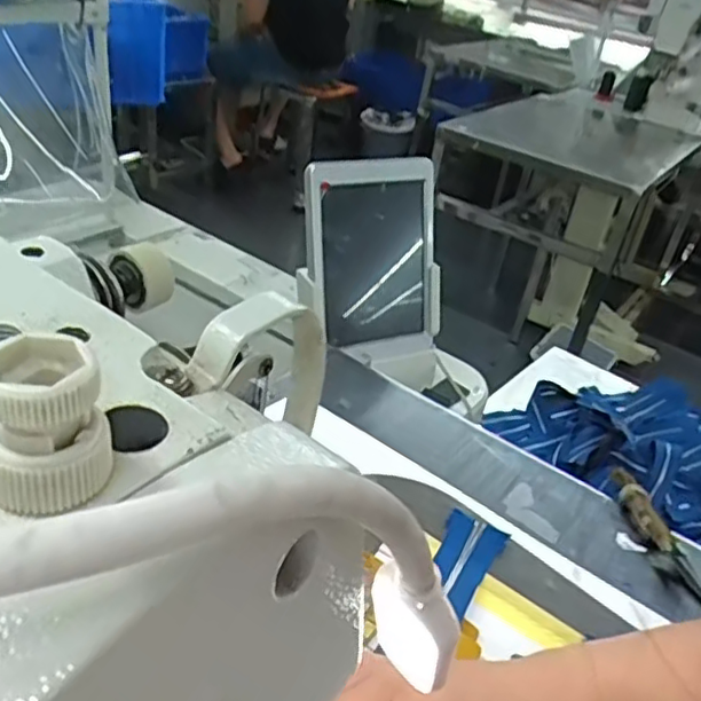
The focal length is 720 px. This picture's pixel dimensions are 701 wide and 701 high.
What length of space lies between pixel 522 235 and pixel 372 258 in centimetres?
114.6

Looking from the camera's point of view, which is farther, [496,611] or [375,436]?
[375,436]

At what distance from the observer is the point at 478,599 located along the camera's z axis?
1.422ft

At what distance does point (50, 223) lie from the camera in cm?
103.2

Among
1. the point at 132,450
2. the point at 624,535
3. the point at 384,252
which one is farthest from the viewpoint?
the point at 384,252

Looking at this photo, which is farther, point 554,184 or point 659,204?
point 659,204

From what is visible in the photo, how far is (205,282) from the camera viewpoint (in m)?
0.723

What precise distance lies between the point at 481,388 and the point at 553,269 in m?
1.781

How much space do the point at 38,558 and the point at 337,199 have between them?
652 millimetres

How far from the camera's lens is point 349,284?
757 millimetres

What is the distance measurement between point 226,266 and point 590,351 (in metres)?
1.633

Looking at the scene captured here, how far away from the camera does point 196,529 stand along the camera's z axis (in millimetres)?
101

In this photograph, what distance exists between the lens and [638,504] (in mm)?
511

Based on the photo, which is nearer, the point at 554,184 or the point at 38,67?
the point at 38,67

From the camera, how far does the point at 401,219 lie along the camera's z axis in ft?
2.531

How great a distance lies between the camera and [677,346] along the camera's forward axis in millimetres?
2569

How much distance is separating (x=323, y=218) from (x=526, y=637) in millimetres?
438

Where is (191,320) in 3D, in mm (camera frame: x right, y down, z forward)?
(-149, -29, 678)

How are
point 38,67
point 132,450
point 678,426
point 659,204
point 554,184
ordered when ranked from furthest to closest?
1. point 659,204
2. point 554,184
3. point 678,426
4. point 38,67
5. point 132,450

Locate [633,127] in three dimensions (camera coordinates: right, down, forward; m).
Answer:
(0.897, -0.705, 2.278)

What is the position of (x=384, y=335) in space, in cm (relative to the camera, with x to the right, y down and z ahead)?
(3.7, -1.7, 79.8)

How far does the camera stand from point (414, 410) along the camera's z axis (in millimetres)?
576

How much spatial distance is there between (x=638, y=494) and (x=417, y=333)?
0.349m
